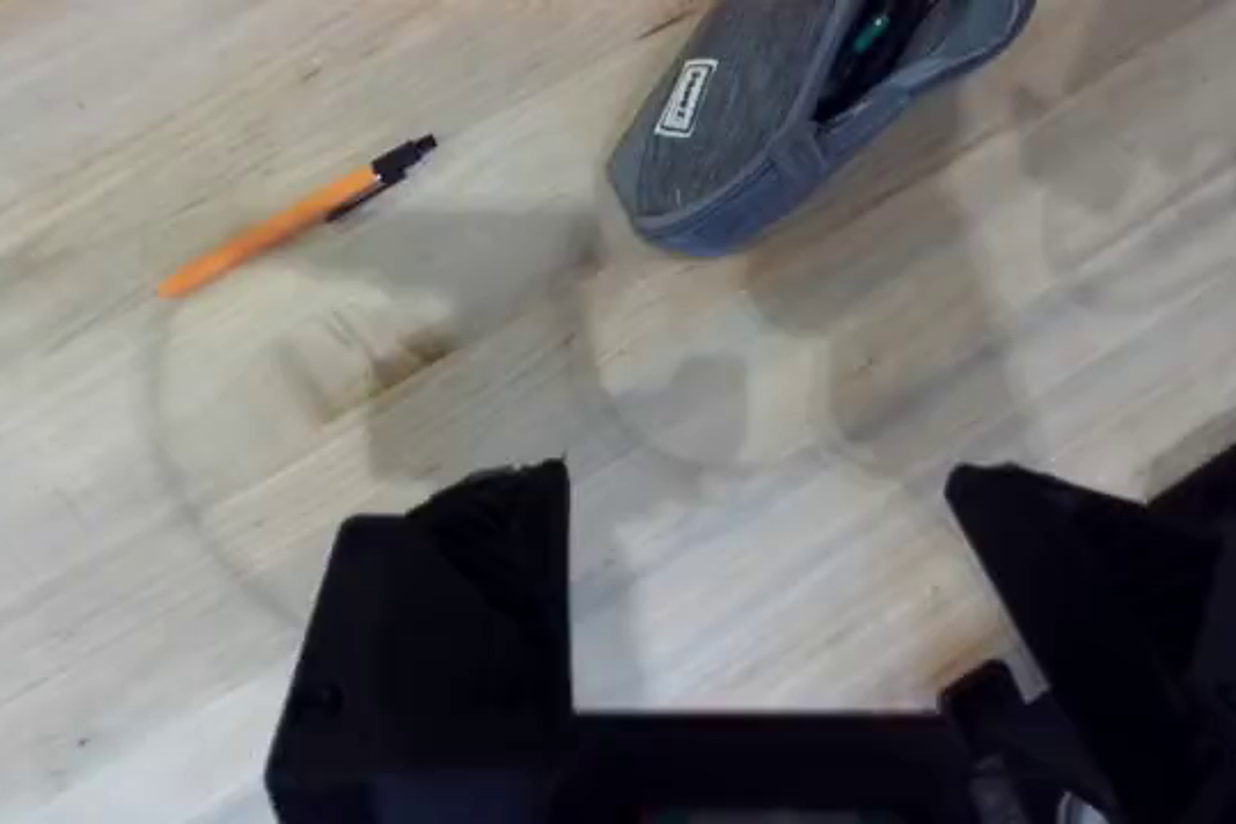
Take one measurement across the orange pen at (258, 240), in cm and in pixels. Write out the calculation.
Physical size: about 14.8 cm
Edge pixels: (159, 294), (435, 146)
Size in the image = sqrt((435 - 159)^2 + (294 - 146)^2) = 313 px
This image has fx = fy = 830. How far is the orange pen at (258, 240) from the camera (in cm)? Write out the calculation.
Distance = focal length * physical size / size in the image = 830 * 14.8 / 313 = 39.2 cm
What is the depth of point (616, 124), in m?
0.42
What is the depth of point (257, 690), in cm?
41.9
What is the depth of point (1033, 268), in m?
0.48
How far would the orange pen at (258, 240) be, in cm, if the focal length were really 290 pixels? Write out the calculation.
Distance = focal length * physical size / size in the image = 290 * 14.8 / 313 = 13.7 cm
